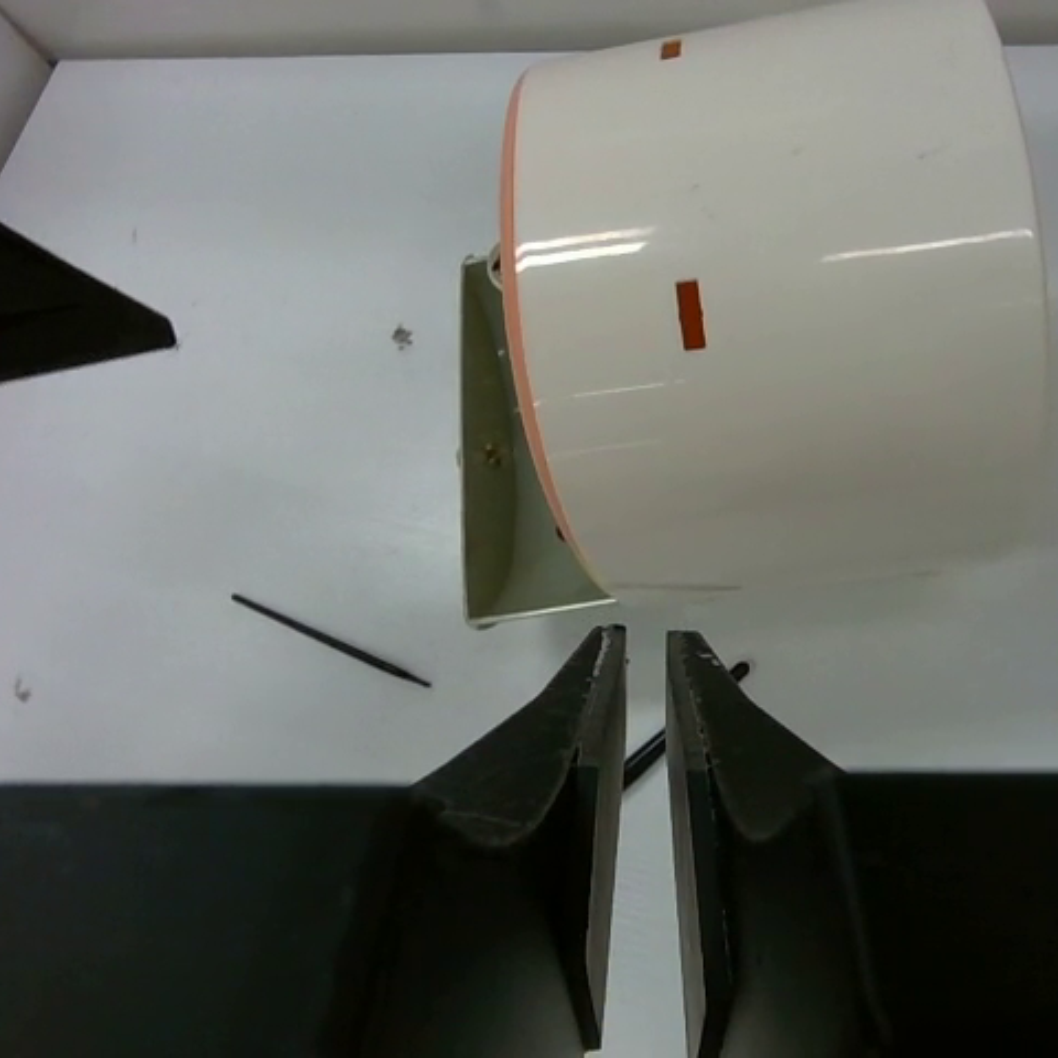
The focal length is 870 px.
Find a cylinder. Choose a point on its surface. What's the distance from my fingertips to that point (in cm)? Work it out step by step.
Where the fingertips would meet: pixel (642, 647), depth ≈ 14.9 cm
Cylinder: pixel (774, 292), depth ≈ 27.1 cm
Forward = object depth - fingertip depth = 27.1 - 14.9 = 12.2 cm
Right of the fingertips ≈ 4.1 cm
Down from the fingertips ≈ -9.4 cm
Distance = √(forward² + right² + down²) = √(12.2² + 4.1² + (-9.4)²) = 15.9 cm
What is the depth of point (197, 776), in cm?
53.7
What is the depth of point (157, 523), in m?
0.612
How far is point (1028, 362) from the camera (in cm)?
27.0
